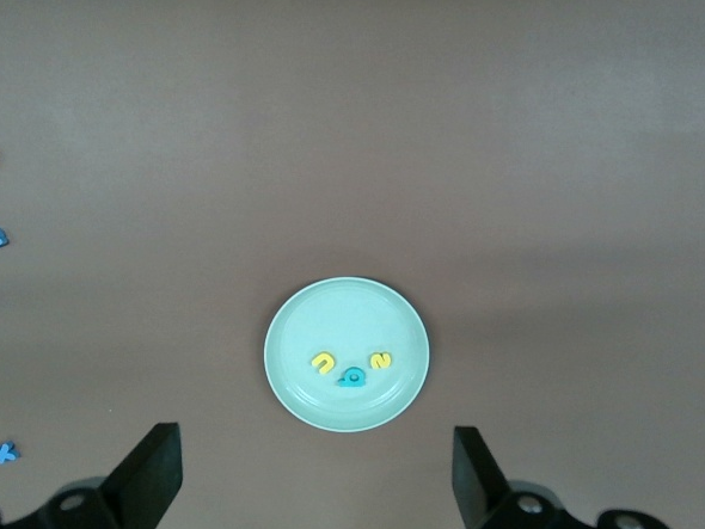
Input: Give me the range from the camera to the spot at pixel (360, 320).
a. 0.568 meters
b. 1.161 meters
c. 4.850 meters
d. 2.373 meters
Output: a.
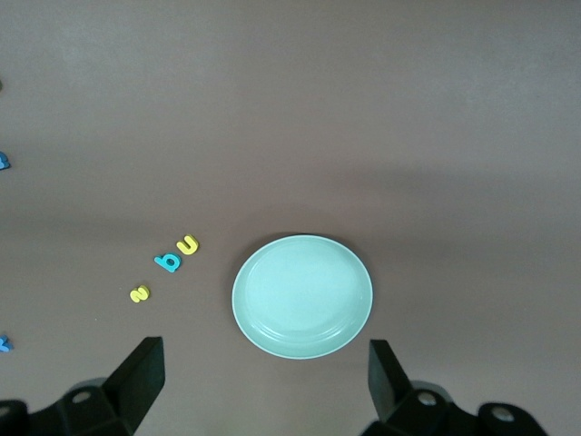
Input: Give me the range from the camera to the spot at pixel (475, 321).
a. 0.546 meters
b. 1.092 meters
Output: a.
